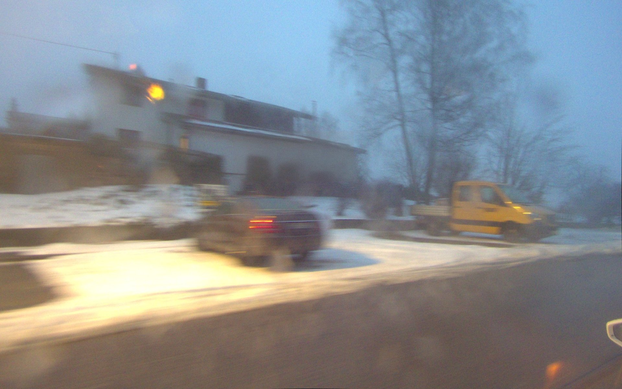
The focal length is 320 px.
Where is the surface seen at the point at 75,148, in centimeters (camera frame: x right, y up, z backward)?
(-906, 175, -1215)

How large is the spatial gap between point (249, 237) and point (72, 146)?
1031 cm

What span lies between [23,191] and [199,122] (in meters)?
10.1

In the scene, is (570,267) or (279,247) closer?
(279,247)

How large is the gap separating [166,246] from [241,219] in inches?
169

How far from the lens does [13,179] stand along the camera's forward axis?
1119 centimetres

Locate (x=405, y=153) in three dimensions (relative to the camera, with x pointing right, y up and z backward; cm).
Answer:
(675, 305, -2343)

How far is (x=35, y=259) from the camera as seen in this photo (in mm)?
7497

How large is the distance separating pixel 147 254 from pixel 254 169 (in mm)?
14604

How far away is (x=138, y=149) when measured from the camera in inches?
546

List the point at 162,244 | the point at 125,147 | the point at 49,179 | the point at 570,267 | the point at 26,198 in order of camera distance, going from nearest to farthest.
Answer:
1. the point at 570,267
2. the point at 162,244
3. the point at 26,198
4. the point at 49,179
5. the point at 125,147

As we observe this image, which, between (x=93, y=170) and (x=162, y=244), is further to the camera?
(x=93, y=170)

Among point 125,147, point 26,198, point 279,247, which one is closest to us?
point 279,247

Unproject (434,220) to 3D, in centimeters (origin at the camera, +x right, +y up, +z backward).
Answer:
(536, -100, -1412)

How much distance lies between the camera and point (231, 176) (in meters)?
21.6

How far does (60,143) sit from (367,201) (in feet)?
41.7

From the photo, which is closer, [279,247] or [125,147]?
[279,247]

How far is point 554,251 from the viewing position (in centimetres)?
891

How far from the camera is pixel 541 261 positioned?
299 inches

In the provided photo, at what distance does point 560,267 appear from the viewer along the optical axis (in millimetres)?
6980

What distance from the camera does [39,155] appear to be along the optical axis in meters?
11.5

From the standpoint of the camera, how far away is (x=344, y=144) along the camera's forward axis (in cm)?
2667

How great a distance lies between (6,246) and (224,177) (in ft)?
43.5
